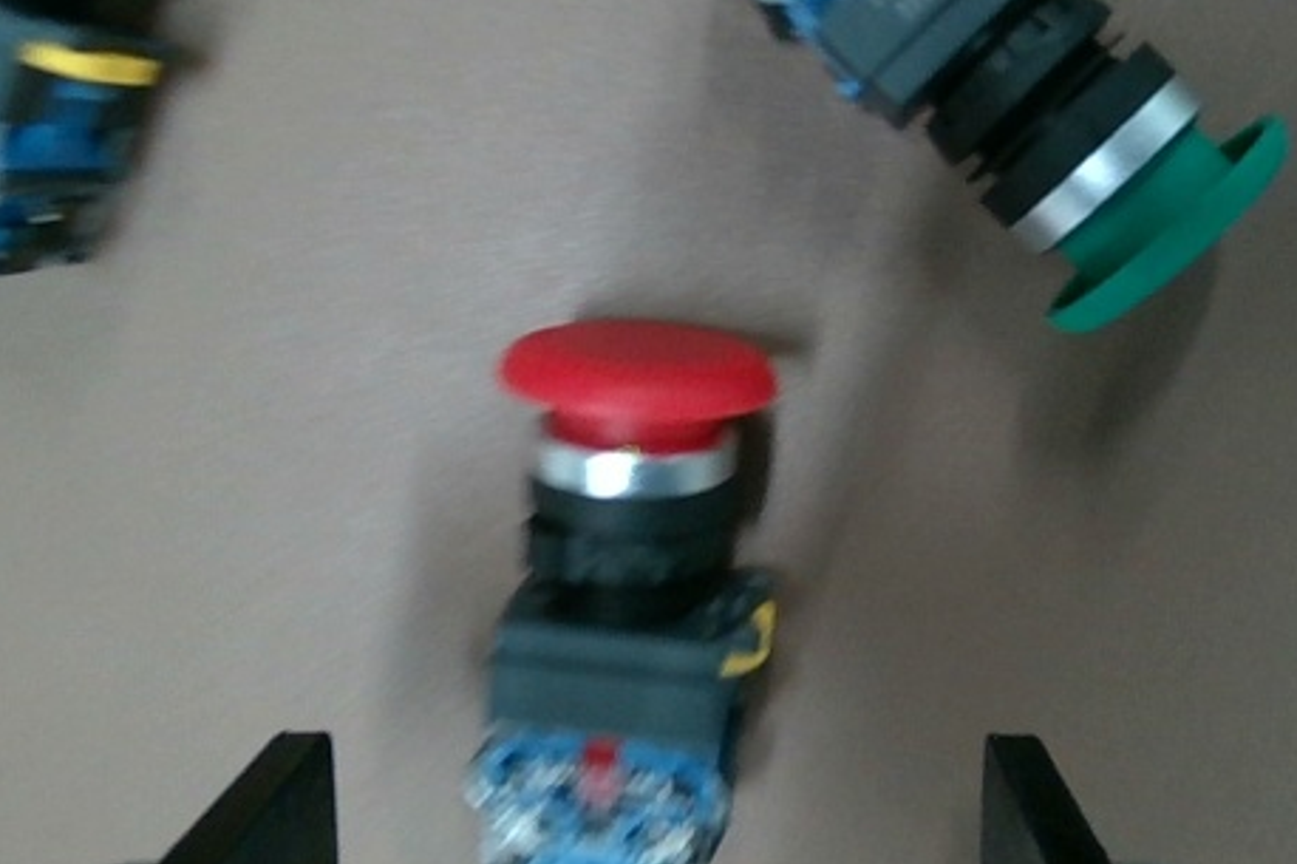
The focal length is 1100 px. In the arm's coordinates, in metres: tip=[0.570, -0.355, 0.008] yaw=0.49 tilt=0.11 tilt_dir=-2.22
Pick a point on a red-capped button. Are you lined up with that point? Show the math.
Red-capped button: at (624, 386)
Spot straight below the gripper: (662, 758)
Offset right in the picture ~ -0.002 m
Offset up in the picture ~ 0.059 m
Picture right, in the arm's axes = (cos(yaw), sin(yaw)) = (cos(0.49), sin(0.49)) = (0.882, 0.471)
Picture up, in the arm's axes = (-sin(yaw), cos(yaw)) = (-0.471, 0.882)
Move = offset right * picture right + offset up * picture up = -0.002 * (0.882, 0.471) + 0.059 * (-0.471, 0.882) = (-0.030, 0.051) m
Goal = tip + move = (0.570, -0.355) + (-0.030, 0.051) = (0.540, -0.304) m
Length of the move = sqrt((-0.030)**2 + 0.051**2) = 0.059 m
Lined up (within 0.02 m)? 0.059 >= 0.02, so no
